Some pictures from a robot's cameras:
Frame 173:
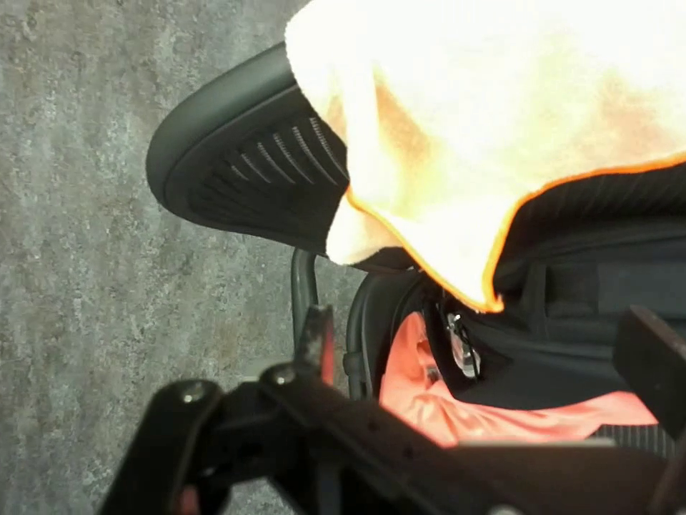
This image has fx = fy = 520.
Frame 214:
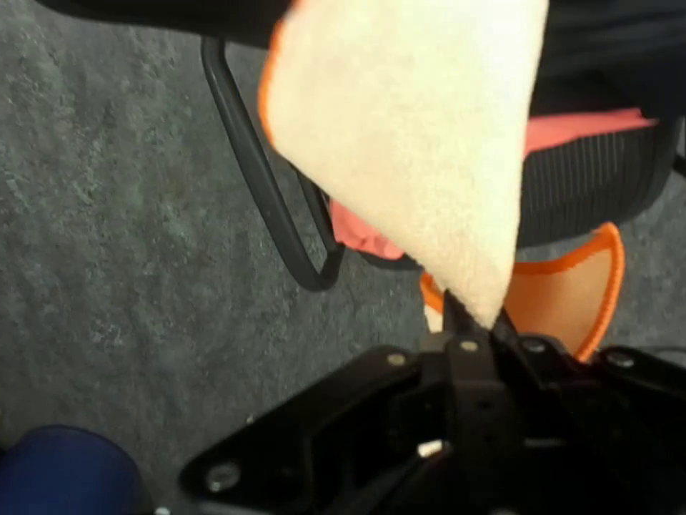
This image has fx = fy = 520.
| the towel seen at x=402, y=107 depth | 16.6 cm |
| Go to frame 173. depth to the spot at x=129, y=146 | 137.9 cm |
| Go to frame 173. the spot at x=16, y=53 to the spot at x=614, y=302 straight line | 160.8 cm |
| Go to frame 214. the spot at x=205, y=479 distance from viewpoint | 8.7 cm |
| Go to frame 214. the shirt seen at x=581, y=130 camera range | 67.7 cm |
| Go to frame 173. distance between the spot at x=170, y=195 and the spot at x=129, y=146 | 120.7 cm |
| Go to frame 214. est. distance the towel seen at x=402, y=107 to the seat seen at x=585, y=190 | 74.5 cm |
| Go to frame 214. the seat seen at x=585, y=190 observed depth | 81.2 cm |
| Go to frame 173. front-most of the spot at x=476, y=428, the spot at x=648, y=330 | The spot at x=648, y=330 |
